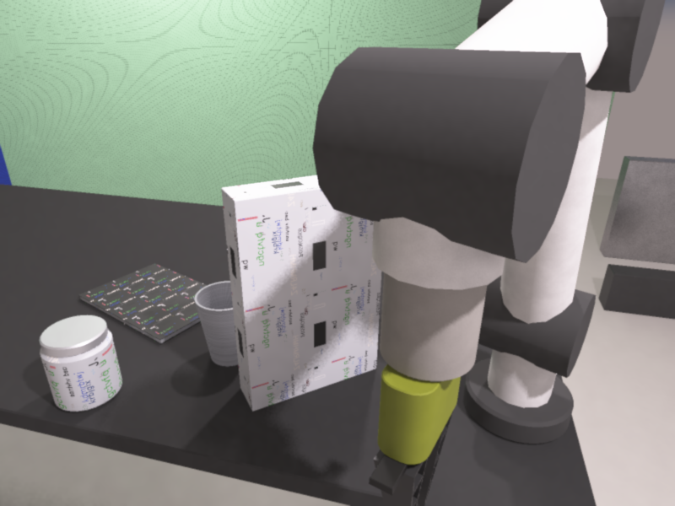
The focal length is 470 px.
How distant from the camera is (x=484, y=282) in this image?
266 millimetres

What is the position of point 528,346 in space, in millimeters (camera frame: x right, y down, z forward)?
(222, 108, 551)

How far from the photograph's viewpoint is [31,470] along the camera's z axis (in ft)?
4.981

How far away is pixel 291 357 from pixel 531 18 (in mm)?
480

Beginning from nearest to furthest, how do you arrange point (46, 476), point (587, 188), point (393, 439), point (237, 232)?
1. point (393, 439)
2. point (587, 188)
3. point (237, 232)
4. point (46, 476)

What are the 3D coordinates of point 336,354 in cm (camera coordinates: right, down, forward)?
(-0.2, 14.4, 67.0)

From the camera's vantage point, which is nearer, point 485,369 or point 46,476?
point 485,369

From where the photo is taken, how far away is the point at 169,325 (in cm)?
80.4

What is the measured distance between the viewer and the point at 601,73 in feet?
1.152

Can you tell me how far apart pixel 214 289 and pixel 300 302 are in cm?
19.7

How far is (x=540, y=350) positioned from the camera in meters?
0.543

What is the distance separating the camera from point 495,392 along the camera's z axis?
61.9cm

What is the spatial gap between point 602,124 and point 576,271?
0.555 ft

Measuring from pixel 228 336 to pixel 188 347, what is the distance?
0.112 metres

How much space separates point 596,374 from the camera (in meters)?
1.973

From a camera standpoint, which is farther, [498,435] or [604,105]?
[498,435]

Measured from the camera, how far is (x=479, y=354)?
75.6 centimetres
